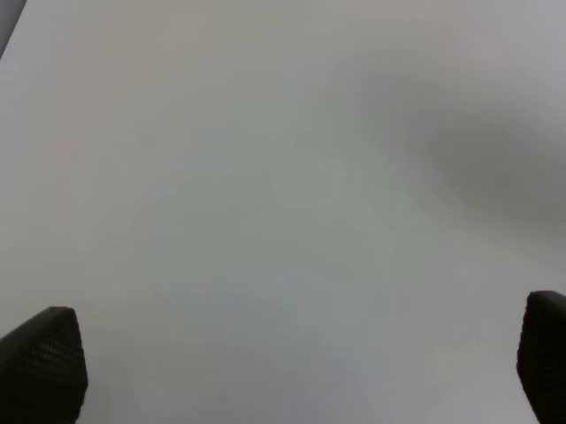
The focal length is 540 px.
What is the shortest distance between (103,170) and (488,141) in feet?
1.064

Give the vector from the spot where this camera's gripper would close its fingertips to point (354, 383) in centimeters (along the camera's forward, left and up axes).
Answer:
(23.5, -4.1, -8.4)

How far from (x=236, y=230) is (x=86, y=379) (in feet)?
0.962

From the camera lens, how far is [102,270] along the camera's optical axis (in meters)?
0.391

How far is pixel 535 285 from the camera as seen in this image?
0.398 m

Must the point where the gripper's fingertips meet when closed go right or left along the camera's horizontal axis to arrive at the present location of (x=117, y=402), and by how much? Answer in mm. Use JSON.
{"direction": "left", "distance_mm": 110}

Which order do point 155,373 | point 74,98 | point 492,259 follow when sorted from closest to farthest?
point 155,373, point 492,259, point 74,98

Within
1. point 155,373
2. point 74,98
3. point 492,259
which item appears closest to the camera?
point 155,373

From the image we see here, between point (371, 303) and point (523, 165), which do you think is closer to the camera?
point (371, 303)

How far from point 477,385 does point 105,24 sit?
456mm

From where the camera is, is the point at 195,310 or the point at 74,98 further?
the point at 74,98

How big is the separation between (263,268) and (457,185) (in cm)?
17.5

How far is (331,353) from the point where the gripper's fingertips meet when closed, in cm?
25.6

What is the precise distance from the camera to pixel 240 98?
1.586 ft

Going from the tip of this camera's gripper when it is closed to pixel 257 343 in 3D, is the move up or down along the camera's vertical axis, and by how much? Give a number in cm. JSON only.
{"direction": "down", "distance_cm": 6.0}

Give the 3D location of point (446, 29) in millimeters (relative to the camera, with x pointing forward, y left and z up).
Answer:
(543, -160, 184)

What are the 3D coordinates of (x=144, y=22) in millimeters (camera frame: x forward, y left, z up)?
(532, 138, 187)

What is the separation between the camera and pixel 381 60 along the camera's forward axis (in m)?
0.516

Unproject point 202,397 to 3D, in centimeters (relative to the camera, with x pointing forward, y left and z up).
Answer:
(34.8, 5.4, -11.8)

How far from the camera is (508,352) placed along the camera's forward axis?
0.370 meters

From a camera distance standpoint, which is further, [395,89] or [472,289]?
[395,89]

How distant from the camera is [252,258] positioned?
0.401 metres

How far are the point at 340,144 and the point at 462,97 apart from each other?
5.05 inches

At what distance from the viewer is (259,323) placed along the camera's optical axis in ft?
1.230

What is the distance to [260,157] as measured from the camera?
0.450 m

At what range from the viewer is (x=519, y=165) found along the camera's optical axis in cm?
45.6

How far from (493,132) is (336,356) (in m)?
0.248
